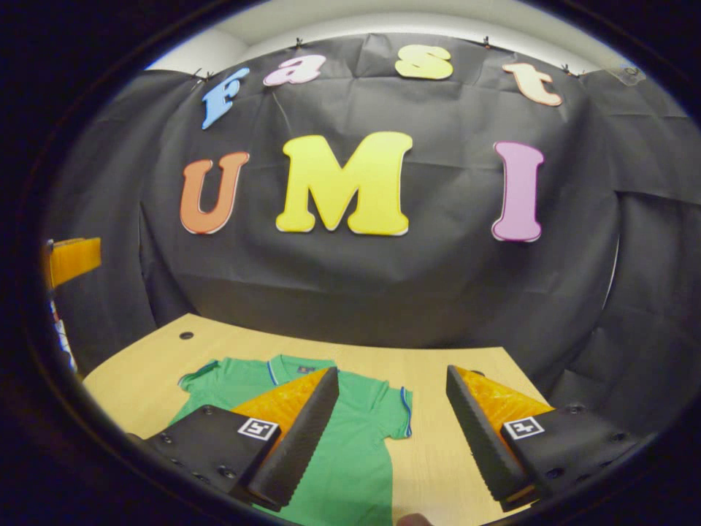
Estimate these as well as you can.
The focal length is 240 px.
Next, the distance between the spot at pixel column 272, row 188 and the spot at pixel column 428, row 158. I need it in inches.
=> 17.0 inches
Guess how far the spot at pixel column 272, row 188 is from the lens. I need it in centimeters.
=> 60.5 centimeters
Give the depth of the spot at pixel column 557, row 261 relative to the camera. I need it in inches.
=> 18.4 inches
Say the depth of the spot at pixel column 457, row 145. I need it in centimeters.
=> 50.0 centimeters
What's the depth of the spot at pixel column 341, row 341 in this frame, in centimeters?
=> 65.0 centimeters
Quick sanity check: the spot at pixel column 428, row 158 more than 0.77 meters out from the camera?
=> nope
